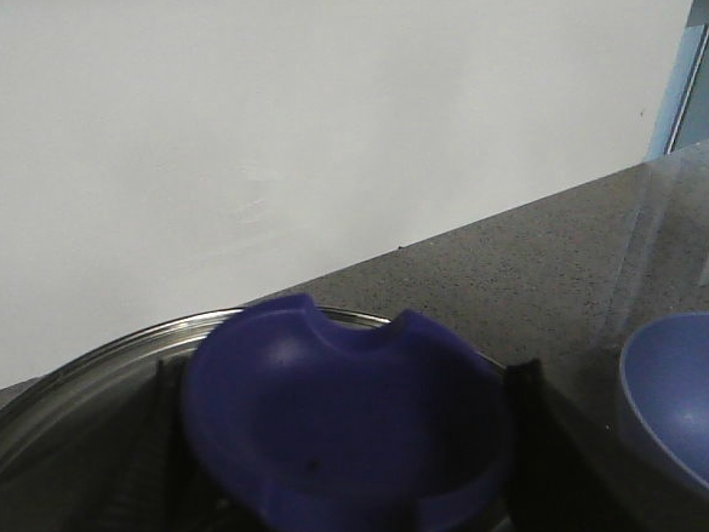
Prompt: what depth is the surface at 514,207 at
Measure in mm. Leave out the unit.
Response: 596

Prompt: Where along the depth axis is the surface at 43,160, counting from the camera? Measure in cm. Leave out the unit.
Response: 32.7

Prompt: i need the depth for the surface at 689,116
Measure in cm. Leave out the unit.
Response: 145.8

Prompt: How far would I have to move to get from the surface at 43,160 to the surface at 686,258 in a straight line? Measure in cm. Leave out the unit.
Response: 50.6

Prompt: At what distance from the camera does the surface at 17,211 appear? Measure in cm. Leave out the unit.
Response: 33.3

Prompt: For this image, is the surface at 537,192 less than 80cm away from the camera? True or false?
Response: True.

